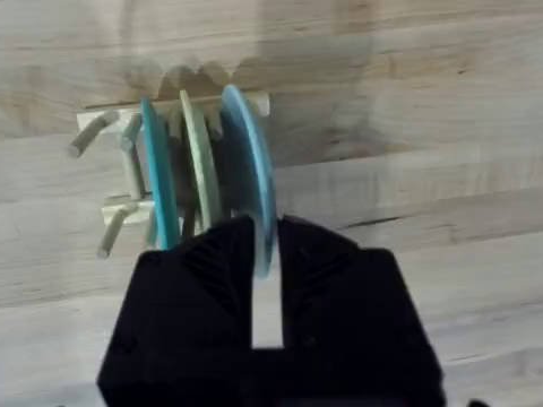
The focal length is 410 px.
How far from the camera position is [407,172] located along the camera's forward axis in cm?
33.0

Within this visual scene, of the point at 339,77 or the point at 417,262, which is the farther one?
the point at 417,262

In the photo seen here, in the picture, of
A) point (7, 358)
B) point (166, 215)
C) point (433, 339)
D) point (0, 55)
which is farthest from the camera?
point (433, 339)

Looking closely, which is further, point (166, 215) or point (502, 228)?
point (502, 228)

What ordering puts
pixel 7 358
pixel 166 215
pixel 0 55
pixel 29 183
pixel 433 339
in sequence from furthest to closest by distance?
pixel 433 339
pixel 7 358
pixel 29 183
pixel 0 55
pixel 166 215

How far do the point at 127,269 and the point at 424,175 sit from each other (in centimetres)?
25.0

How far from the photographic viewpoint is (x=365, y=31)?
28.1cm

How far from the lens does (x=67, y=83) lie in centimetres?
26.9

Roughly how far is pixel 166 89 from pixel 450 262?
0.281 meters

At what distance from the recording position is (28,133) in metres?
0.279

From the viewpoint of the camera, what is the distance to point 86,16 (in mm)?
255

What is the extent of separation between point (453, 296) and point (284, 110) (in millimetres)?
240

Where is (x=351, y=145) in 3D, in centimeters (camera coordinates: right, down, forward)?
(6.0, -4.4, 31.4)

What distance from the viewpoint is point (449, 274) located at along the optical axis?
0.378 meters

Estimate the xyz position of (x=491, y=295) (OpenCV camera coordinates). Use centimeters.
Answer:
(20.7, 8.7, 39.5)

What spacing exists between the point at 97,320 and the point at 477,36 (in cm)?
36.8

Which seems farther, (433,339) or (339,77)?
(433,339)

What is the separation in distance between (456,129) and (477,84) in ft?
0.116

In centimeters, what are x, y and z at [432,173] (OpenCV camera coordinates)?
(12.8, -2.4, 33.3)

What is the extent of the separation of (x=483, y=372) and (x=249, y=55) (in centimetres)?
39.6

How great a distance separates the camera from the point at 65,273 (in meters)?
0.326

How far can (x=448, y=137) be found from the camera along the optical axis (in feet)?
1.055

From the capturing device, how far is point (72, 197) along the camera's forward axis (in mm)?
301
